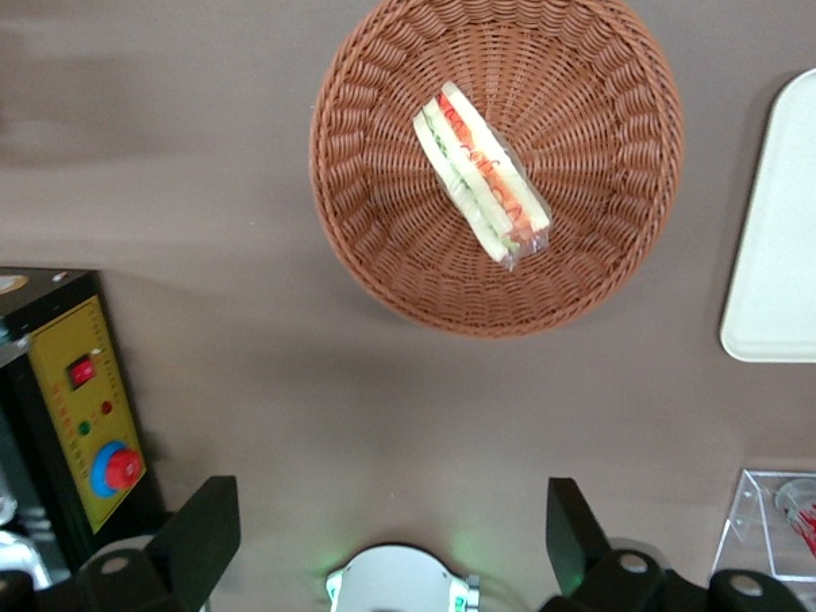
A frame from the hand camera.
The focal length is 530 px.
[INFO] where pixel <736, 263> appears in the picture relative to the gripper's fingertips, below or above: above
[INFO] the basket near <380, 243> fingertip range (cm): 34.1
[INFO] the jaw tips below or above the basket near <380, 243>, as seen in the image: below
